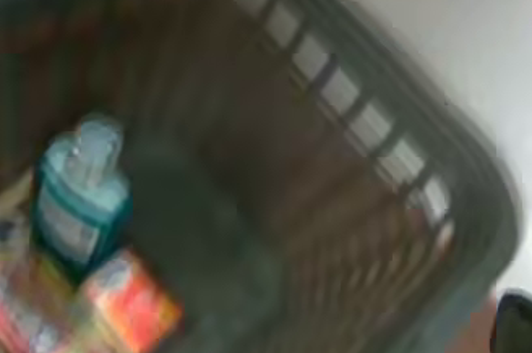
If I push the small orange packet at (137, 305) from its left side, will it move toward the centre or away from the centre of the photo?
(1) away from the centre
(2) toward the centre
Answer:
2
In a 1x2 grid whose cells are indexed by decreasing x, which cell contains the teal bottle at (78, 198), column 0 or column 1?
(1) column 1
(2) column 0
Answer:
1
Sliding a ruler held flat across the picture from its top edge downward, which of the teal bottle at (78, 198) or the small orange packet at (137, 305) does the ruler reach first?
(1) the small orange packet
(2) the teal bottle
Answer:
2
I want a half-size crop that excludes the small orange packet at (137, 305). Which half do I discard, left or right?
(1) right
(2) left
Answer:
2
